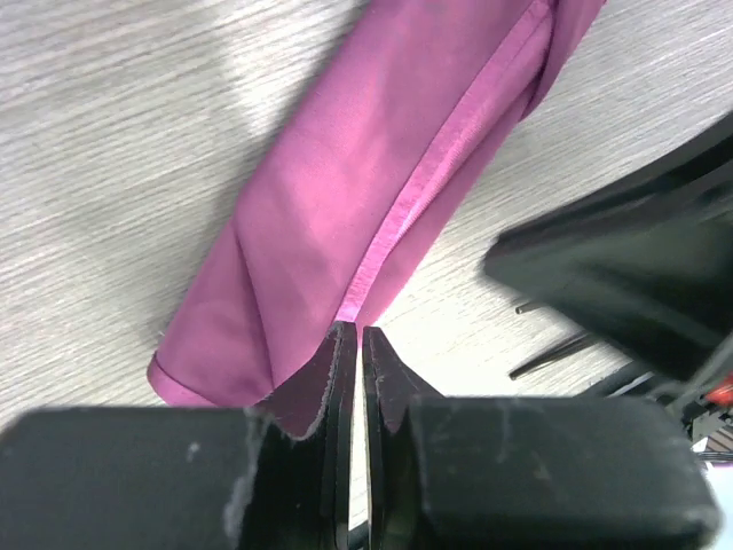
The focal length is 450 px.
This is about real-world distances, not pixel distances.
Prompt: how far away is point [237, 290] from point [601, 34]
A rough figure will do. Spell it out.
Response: twenty-two centimetres

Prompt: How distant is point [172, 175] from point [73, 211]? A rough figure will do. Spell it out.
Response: four centimetres

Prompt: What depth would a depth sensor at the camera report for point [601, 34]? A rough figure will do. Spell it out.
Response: twenty-two centimetres

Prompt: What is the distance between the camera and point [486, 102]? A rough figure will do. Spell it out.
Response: nineteen centimetres

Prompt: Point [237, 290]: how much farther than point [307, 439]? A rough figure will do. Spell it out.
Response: fourteen centimetres

